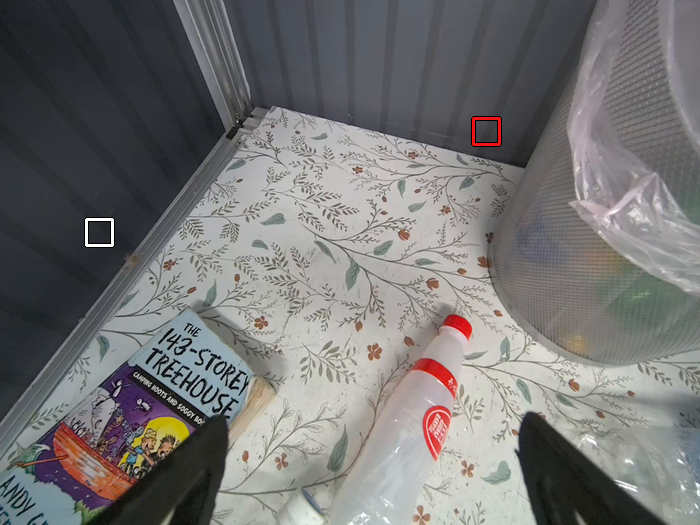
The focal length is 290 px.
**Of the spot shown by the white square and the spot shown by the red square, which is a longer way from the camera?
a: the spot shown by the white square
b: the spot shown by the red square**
b

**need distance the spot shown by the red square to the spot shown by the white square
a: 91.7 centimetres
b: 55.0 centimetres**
b

